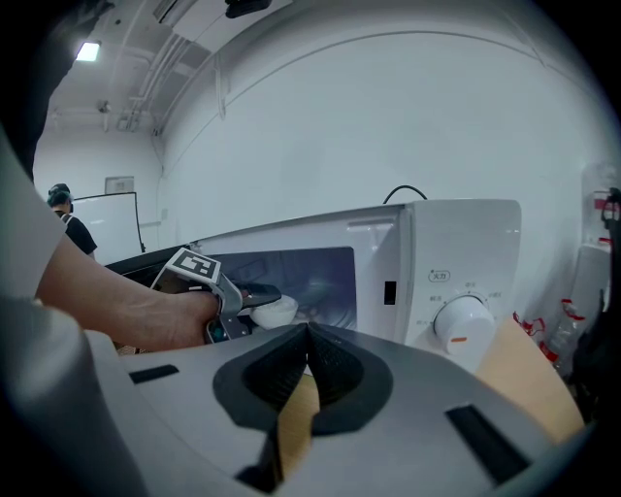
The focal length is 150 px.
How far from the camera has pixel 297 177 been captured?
0.681 metres

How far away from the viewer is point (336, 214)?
0.117m

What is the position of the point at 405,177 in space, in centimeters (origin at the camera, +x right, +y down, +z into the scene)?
(38.1, -28.7, 49.4)

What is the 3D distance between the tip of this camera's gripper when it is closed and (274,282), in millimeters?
368

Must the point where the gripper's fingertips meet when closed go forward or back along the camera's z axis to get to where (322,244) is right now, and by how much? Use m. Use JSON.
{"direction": "forward", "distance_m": 0.022}

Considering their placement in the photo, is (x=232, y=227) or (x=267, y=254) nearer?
(x=267, y=254)

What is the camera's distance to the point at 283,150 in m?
0.679

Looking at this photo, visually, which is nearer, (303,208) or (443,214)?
(443,214)

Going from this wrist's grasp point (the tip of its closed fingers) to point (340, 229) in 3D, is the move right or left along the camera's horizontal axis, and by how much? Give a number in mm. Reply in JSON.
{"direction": "right", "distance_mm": 32}

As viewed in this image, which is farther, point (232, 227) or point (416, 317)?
point (232, 227)

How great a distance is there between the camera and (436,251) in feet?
0.226

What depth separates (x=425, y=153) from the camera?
1.424ft

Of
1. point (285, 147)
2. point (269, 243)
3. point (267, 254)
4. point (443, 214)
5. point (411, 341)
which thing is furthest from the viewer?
point (285, 147)

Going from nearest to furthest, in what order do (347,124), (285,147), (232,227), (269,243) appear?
(269,243) < (347,124) < (285,147) < (232,227)

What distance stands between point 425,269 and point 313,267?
376mm

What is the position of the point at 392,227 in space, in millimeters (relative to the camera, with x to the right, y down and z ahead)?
(62, -16, 101)

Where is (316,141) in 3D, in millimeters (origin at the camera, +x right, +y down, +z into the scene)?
(32, -509, 602)

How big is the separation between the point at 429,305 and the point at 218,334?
194 mm

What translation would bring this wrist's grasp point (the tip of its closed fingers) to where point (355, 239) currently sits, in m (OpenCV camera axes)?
(0.044, -0.061, 0.009)

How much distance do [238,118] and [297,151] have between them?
2.011 ft

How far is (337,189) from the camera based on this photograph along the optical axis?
0.619 metres

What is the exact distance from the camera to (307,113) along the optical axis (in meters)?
0.584

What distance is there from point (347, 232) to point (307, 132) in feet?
2.444

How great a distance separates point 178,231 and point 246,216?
1333 millimetres

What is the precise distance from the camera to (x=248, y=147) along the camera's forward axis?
76.1cm

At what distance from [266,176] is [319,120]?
0.402m

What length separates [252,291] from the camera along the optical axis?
21.0cm
